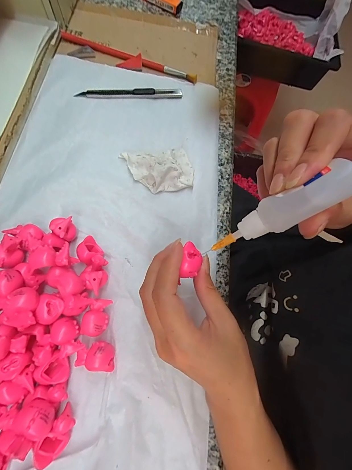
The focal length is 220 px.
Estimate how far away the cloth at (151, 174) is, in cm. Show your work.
Endpoints: (119, 155), (192, 186)
Actual size: about 9.2 cm
Size in pixels = sqrt((192 - 119)^2 + (186 - 155)^2) = 79 px
Depth = focal length * actual size / size in pixels = 220 * 9.2 / 79 = 25.6 cm
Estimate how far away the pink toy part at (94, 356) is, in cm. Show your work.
Endpoints: (76, 356), (114, 356)
Actual size: about 3.3 cm
Size in pixels = 114 - 76 = 38 px
Depth = focal length * actual size / size in pixels = 220 * 3.3 / 38 = 19.1 cm
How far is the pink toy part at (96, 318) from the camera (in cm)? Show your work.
Endpoints: (98, 298), (91, 337)
Actual size: about 3.5 cm
Size in pixels = sqrt((98 - 91)^2 + (337 - 298)^2) = 40 px
Depth = focal length * actual size / size in pixels = 220 * 3.5 / 40 = 19.2 cm
